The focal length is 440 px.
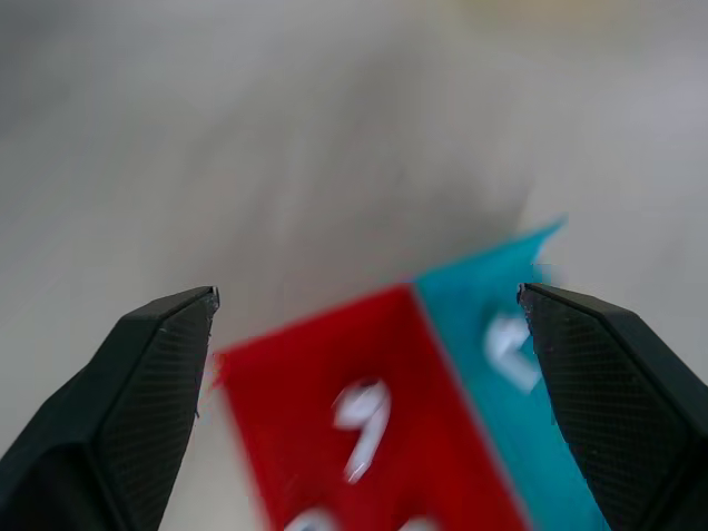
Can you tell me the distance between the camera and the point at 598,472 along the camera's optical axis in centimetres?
7.4

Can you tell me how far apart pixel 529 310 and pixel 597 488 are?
1.54 inches

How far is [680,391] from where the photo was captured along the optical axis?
6.1 centimetres

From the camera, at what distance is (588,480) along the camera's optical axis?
0.077 m

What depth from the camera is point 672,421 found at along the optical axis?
0.193ft

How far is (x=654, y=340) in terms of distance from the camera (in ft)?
0.232

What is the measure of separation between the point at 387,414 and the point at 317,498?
39mm

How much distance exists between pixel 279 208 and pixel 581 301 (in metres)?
0.158

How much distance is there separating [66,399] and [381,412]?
125 mm

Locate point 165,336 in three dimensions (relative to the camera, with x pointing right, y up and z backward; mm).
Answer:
(-32, -12, -74)

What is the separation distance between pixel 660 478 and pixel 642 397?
1.1 centimetres

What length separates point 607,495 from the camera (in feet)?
0.236

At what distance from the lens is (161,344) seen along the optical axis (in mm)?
72

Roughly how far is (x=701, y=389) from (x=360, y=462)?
0.123m

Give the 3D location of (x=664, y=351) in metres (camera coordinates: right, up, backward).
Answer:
(0.048, -0.013, -0.069)

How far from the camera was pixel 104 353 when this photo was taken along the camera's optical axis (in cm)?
6.6

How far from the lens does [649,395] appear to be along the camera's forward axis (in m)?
0.062

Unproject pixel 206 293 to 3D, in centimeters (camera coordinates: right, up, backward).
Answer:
(-3.4, -0.6, -10.1)
